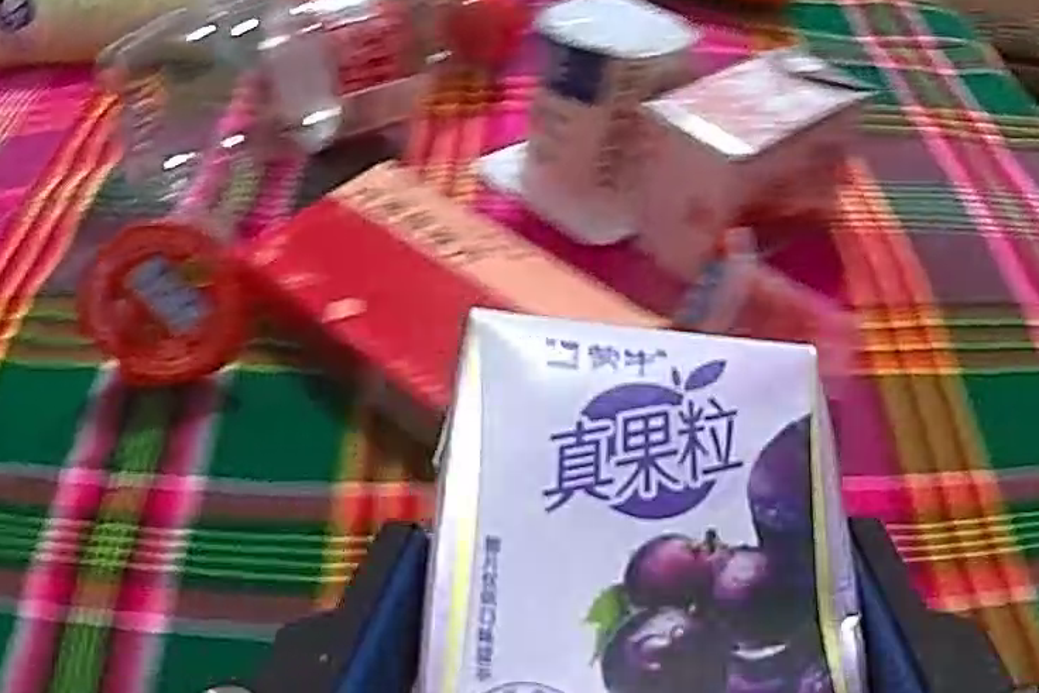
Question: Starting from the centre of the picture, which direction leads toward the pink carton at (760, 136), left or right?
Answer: right

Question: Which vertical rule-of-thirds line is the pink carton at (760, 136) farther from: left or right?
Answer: left

